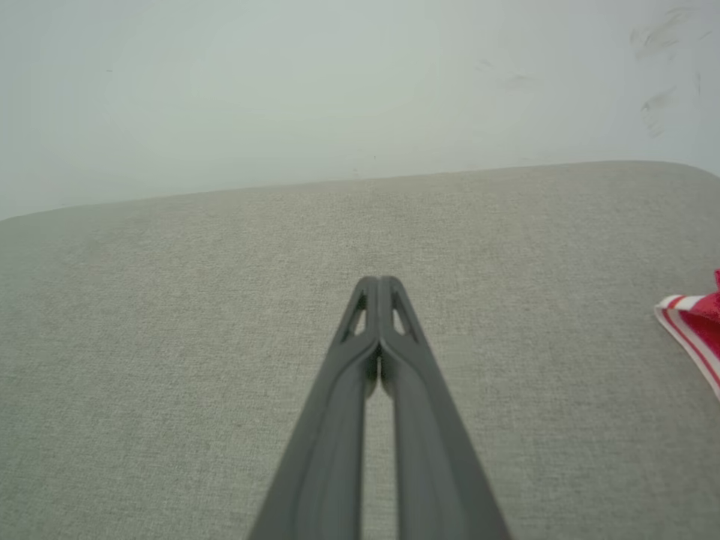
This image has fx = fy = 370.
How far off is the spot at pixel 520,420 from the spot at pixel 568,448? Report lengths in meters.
Estimated: 0.026 meters.

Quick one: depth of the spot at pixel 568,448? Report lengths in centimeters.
It's roughly 18.1 centimeters from the lens.

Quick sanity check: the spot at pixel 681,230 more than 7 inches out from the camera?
Yep

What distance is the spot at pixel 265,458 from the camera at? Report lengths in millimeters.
Roughly 201 millimeters from the viewpoint.

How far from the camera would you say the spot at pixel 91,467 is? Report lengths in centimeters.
I'd say 21.2 centimeters.

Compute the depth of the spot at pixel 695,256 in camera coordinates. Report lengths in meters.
0.269 meters.

